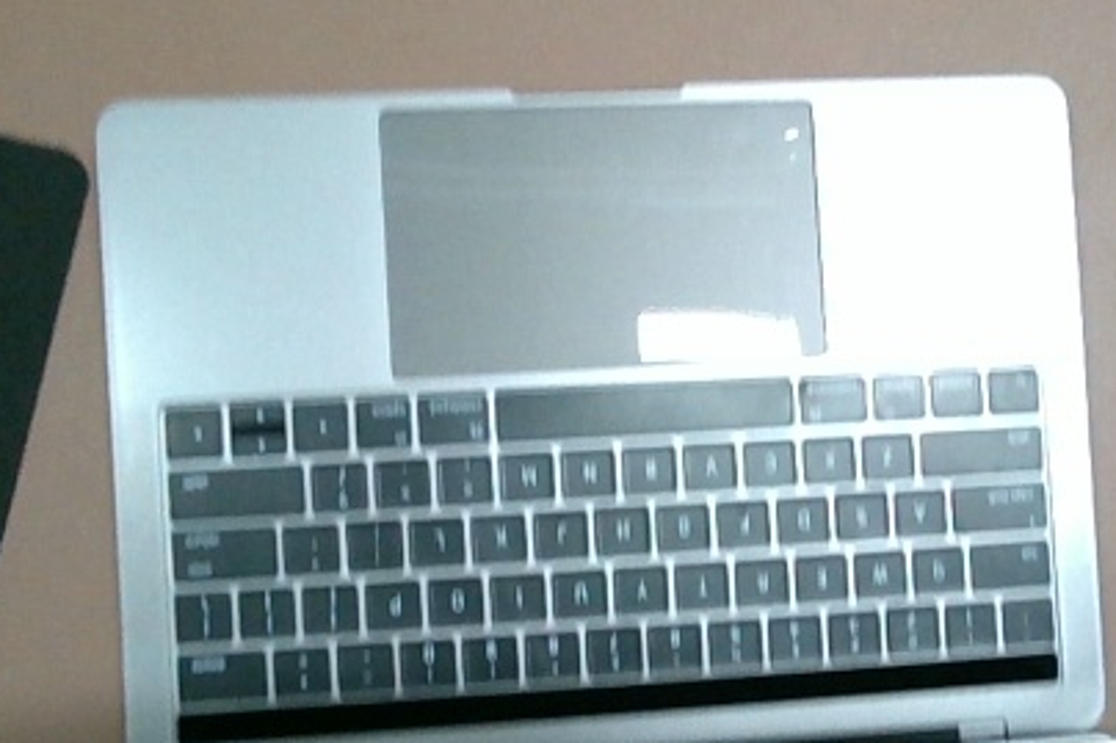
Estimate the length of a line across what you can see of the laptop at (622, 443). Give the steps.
True size ≈ 30.3 cm
Opposite edges: (115, 460), (1087, 428)
Size in pixels = √((1087 - 115)² + (460 - 428)²) = 973 px
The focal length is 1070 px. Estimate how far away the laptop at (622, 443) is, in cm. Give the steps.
Distance from the camera = focal length × true size / size in pixels = 1070 × 30.3 / 973 = 33.3 cm
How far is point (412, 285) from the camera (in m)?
0.329
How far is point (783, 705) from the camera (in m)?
0.335
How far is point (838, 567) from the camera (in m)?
0.338
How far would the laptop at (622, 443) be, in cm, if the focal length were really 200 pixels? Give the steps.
Distance from the camera = focal length × true size / size in pixels = 200 × 30.3 / 973 = 6.2 cm
